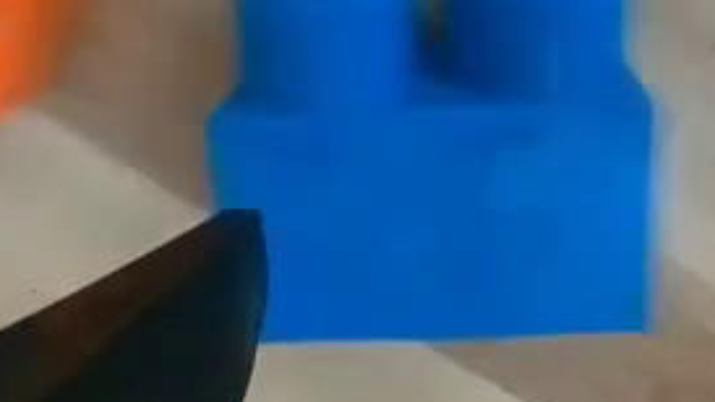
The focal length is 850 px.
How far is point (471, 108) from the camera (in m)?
0.123
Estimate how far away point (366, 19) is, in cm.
12.1
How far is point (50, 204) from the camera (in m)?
0.159
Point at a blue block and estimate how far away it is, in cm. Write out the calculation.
Position in the image: (434, 176)
Edges: (207, 144), (653, 132)
Apparent size = √((653 - 207)² + (144 - 132)²) = 446 px
True size ≈ 6.5 cm
Distance from the camera = focal length × true size / apparent size = 850 × 6.5 / 446 = 12.4 cm
